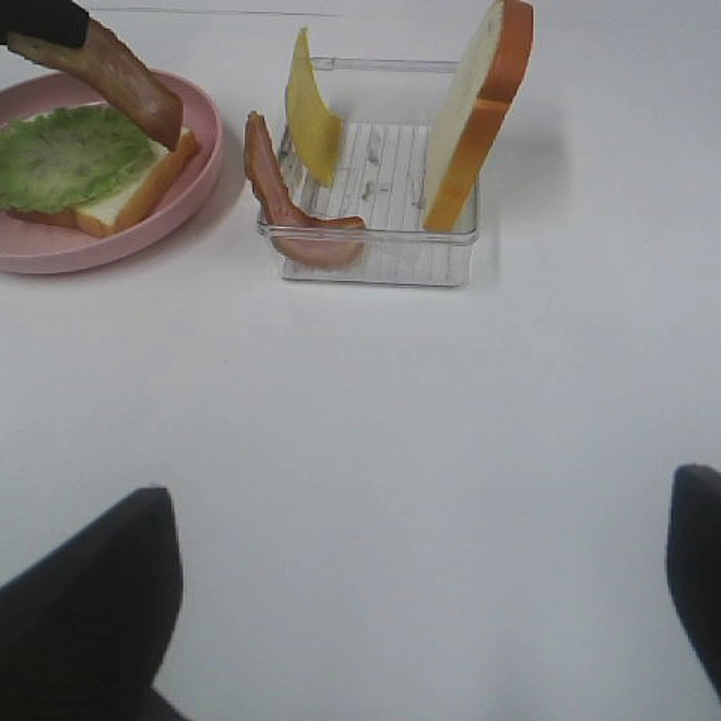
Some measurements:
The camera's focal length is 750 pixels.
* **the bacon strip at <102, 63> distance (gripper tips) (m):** 0.412
